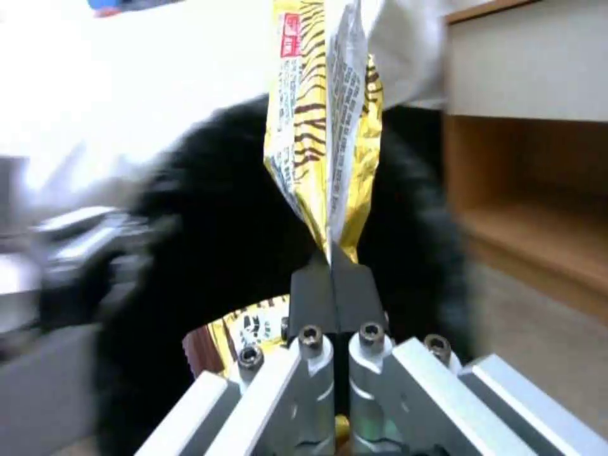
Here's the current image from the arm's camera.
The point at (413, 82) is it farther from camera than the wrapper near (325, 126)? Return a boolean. True
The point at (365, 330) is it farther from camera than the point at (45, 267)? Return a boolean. False
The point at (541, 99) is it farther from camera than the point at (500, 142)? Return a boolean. False
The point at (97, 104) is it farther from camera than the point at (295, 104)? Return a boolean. True
